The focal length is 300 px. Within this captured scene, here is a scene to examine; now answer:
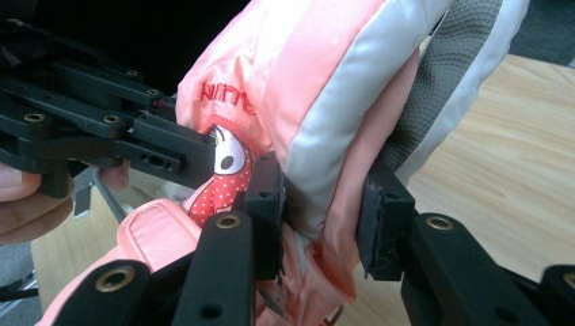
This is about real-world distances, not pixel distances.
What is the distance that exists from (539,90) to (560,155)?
9.0 cm

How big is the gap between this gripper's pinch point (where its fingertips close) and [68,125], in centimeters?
10.3

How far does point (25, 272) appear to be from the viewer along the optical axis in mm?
1165

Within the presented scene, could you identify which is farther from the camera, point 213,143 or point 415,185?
point 415,185

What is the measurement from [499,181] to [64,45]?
347 mm

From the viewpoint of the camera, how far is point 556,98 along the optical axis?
0.310 meters

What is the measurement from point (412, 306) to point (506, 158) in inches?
11.36

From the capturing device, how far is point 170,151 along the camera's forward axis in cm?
11.4

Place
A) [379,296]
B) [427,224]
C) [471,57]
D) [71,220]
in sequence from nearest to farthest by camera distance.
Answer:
[427,224]
[471,57]
[379,296]
[71,220]

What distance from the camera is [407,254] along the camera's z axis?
7.3 cm

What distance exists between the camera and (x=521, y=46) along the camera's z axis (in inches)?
46.21

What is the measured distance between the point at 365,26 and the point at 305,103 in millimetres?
22

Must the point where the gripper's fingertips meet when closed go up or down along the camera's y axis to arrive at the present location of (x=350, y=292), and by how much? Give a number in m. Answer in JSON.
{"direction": "down", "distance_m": 0.036}

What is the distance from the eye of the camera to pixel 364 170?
0.085 m

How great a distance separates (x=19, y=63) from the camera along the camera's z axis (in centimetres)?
12.9

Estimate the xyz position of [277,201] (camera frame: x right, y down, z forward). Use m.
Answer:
(-0.002, 0.010, 0.075)

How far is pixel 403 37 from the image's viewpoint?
6.6 cm

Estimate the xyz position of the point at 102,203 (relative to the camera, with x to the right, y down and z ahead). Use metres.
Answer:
(-0.256, 0.056, 0.407)

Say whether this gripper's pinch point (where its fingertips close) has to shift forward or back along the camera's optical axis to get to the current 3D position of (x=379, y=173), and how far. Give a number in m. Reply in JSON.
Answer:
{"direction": "back", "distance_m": 0.026}

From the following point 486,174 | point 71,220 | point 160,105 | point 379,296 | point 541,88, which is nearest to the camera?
point 160,105

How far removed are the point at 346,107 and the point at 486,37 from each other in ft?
0.177

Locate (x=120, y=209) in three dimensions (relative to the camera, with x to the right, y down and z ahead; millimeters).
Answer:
(-157, 44, 276)

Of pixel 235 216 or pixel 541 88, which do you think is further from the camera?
pixel 541 88

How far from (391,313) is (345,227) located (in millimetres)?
191

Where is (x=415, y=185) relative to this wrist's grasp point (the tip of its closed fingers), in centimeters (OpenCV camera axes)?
(12.0, 1.6, 18.2)

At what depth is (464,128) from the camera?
31.9 cm

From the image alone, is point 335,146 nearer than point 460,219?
Yes
